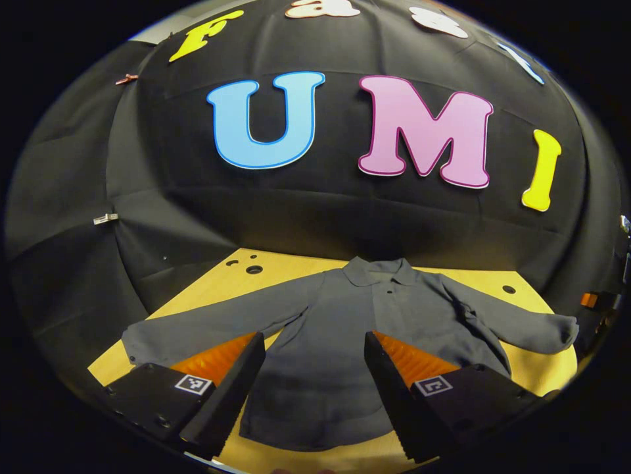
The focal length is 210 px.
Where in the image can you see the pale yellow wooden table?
(211, 286)

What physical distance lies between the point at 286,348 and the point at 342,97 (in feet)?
2.008

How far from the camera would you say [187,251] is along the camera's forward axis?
716 millimetres

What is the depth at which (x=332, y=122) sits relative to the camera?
424mm

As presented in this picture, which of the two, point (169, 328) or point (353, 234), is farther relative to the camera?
point (353, 234)

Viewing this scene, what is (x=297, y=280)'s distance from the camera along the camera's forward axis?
54.9 cm

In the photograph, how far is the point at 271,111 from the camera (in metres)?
0.434

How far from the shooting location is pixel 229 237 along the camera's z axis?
0.729 meters

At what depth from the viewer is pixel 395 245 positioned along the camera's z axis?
58.2 centimetres

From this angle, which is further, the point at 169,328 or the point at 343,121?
the point at 343,121

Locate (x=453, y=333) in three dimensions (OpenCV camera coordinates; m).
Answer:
(0.292, 0.229, 0.329)

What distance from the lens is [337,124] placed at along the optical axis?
42.5cm

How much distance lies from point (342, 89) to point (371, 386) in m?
0.669

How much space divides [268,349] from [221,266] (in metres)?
0.427

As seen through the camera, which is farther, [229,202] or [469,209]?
[229,202]

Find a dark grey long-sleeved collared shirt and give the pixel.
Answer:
[350,342]

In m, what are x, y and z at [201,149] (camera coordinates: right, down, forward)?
(-0.346, -0.305, 0.521)

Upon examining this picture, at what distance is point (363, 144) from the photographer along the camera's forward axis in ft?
1.434

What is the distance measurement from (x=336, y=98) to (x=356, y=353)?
60.8 centimetres
